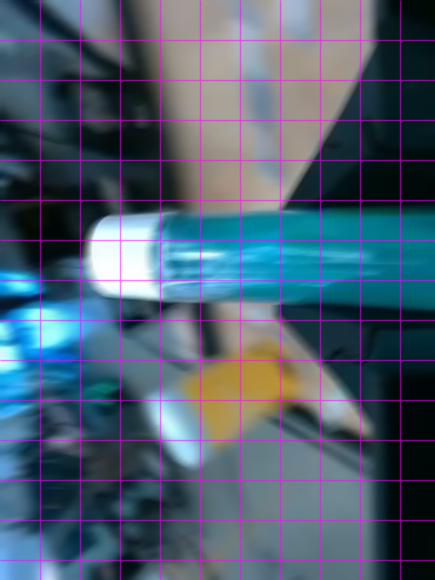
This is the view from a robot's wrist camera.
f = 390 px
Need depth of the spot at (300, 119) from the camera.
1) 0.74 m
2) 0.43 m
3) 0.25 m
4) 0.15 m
2
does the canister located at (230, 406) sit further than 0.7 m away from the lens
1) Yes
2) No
2
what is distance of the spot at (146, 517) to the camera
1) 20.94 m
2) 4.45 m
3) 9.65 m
2
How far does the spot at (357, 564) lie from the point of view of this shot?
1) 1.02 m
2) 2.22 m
2
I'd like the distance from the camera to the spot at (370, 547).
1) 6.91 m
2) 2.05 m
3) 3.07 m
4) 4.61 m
2
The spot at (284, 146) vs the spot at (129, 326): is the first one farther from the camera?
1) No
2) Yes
2
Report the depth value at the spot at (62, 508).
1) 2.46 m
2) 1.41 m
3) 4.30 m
3
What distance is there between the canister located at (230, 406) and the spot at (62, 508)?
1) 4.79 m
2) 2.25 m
1
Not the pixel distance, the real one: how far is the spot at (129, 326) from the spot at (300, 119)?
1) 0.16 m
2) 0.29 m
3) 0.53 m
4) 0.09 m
2
